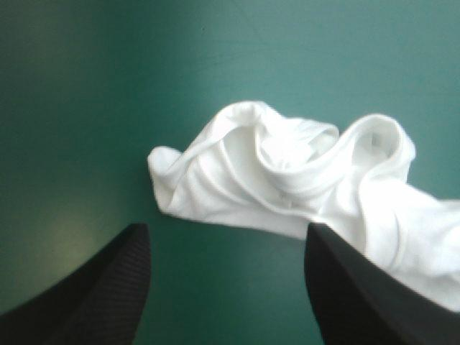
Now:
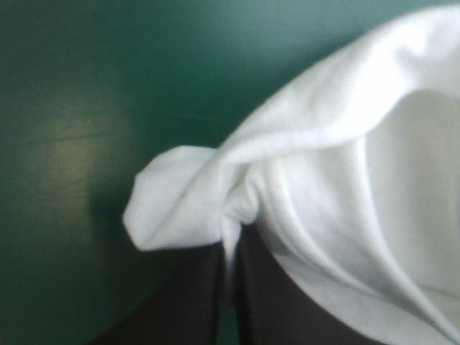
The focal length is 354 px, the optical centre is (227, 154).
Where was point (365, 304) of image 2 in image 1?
[254, 207]
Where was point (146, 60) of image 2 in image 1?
[162, 109]
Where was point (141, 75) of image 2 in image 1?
[160, 115]
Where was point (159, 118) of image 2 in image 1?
[166, 130]
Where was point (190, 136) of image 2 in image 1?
[178, 137]
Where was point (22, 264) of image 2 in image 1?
[106, 195]
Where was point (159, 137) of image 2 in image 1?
[166, 138]
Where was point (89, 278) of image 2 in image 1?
[135, 201]
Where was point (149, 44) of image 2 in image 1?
[164, 103]
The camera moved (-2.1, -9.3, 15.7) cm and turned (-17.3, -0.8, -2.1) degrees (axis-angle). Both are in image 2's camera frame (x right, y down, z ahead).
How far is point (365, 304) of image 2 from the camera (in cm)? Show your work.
In image 1: (254, 207)
Lens distortion: small
With the camera's turn undone = (254, 207) rotated by (17.3, 0.8, 2.1) degrees = (259, 100)
Disparity in y = 100 - 304 = -204 px
Pixels from centre = 100 - 154 = -54 px
Depth = (focal length · move down - pixels from centre · move ahead) / disparity = (354 · (-9.3) - (-54) · 15.7) / (-204) = (-3292.2 - (-847.8)) / (-204) = -2444.4 / (-204) = 12.0 cm
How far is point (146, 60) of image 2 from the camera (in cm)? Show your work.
In image 1: (162, 109)
Lens distortion: small
With the camera's turn undone = (162, 109) rotated by (17.3, 0.8, 2.1) degrees = (165, -10)
Disparity in y = -10 - 60 = -70 px
Pixels from centre = -10 - 154 = -164 px
Depth = (focal length · move down - pixels from centre · move ahead) / disparity = (354 · (-9.3) - (-164) · 15.7) / (-70) = (-3292.2 - (-2574.8)) / (-70) = -717.4 / (-70) = 10.2 cm
